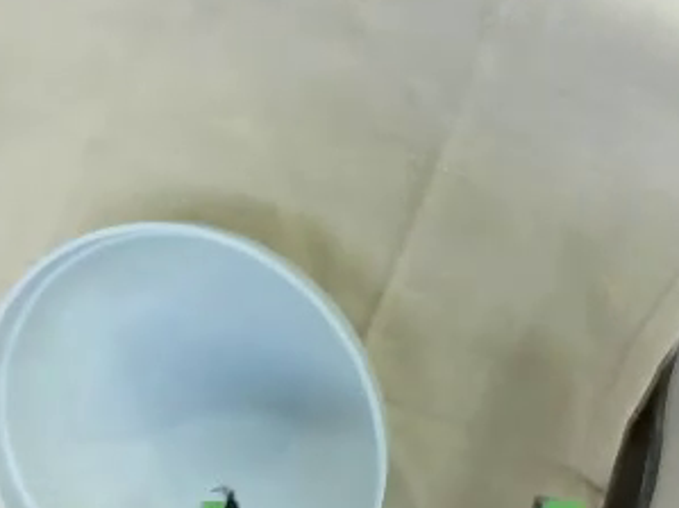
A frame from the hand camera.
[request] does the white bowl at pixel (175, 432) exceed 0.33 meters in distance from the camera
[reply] No
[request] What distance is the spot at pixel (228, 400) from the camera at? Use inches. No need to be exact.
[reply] I'd estimate 9 inches.
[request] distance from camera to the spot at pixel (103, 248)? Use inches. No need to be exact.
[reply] Approximately 8 inches.
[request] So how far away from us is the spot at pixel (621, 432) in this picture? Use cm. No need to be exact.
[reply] Around 21 centimeters.
